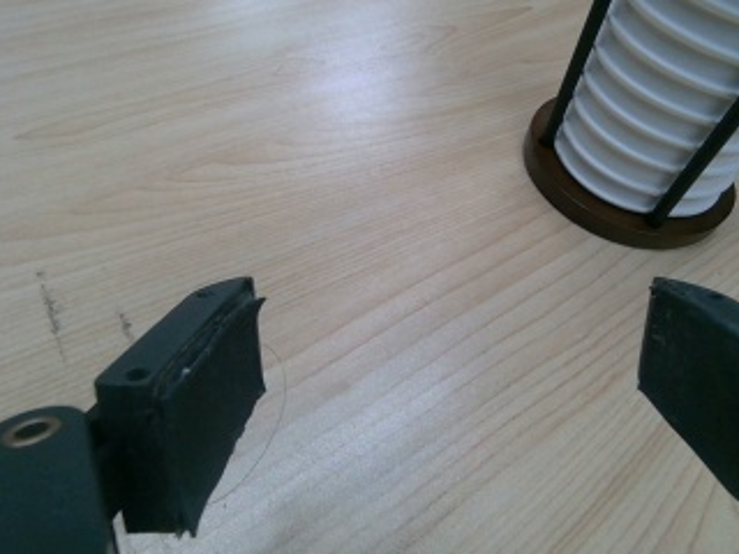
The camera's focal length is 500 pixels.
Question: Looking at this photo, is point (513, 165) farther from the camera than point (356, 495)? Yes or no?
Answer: yes

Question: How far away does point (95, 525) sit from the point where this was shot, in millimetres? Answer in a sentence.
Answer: The distance between the camera and point (95, 525) comes out to 49 mm.

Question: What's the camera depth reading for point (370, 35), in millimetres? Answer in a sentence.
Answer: The estimated depth of point (370, 35) from the camera is 312 mm.

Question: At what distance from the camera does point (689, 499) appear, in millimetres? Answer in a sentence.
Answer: From the viewpoint of this photo, point (689, 499) is 162 mm away.

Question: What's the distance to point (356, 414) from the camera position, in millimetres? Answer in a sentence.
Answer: The camera sees point (356, 414) at a depth of 172 mm.

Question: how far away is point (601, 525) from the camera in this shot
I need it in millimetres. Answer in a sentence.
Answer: Point (601, 525) appears at a camera distance of 156 mm.

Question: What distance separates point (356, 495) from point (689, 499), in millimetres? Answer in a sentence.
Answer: In the real scene, point (356, 495) and point (689, 499) are separated by 112 mm, point to point.

